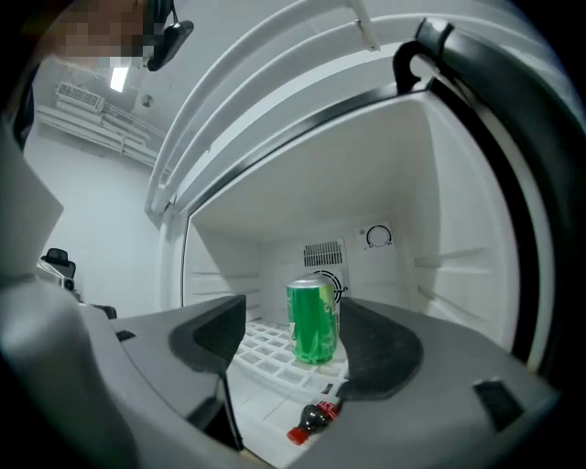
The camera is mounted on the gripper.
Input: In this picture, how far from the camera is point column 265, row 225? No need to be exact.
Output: Around 28 centimeters
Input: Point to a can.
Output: column 313, row 322
